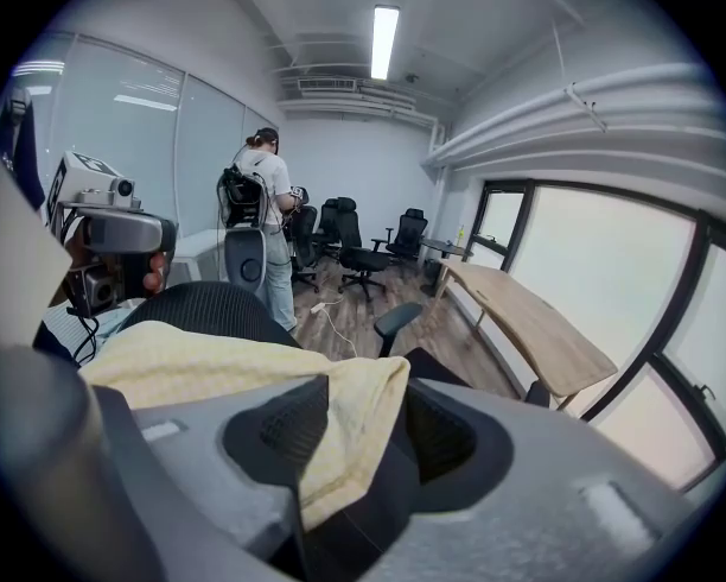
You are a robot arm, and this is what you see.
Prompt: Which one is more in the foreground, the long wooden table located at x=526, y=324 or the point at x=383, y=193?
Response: The long wooden table located at x=526, y=324.

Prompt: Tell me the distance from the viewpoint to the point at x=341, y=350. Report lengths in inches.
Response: 63.0 in.

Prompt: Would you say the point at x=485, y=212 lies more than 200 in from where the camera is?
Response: No.

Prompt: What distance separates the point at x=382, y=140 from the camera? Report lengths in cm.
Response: 293.6 cm.

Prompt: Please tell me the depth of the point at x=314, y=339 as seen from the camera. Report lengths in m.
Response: 1.687 m.

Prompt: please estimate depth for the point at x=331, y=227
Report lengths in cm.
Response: 344.9 cm.

